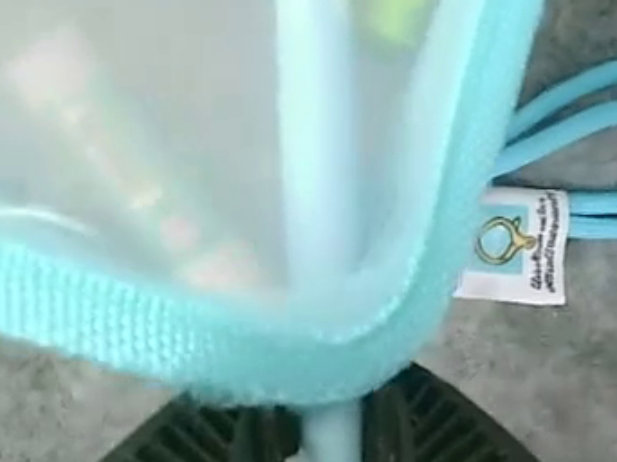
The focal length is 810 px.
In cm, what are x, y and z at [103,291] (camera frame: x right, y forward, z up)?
(-2.5, 10.3, -0.7)

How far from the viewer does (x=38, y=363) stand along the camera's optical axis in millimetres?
234

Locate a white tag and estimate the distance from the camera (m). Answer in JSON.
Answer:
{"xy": [527, 248], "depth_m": 0.207}

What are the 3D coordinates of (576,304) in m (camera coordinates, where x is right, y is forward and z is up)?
(0.072, 0.212, -0.020)

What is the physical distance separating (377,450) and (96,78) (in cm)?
8.5

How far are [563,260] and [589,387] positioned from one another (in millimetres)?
39

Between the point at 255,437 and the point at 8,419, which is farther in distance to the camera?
the point at 8,419

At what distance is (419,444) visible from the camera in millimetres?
105

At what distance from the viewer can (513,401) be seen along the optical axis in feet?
0.735

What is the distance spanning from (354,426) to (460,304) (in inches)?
4.03

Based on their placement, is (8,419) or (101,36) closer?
(101,36)

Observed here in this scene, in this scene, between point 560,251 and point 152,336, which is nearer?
point 152,336

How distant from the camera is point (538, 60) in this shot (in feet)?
0.628

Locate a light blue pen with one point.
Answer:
(314, 112)

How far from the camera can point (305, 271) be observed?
12.1 centimetres

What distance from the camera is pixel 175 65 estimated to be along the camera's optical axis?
153mm

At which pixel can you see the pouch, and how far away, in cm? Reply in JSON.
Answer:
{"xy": [69, 22], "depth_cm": 15.8}

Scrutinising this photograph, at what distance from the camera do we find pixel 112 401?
236 millimetres

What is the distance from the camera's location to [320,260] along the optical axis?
0.122 m

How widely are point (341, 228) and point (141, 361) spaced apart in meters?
0.035
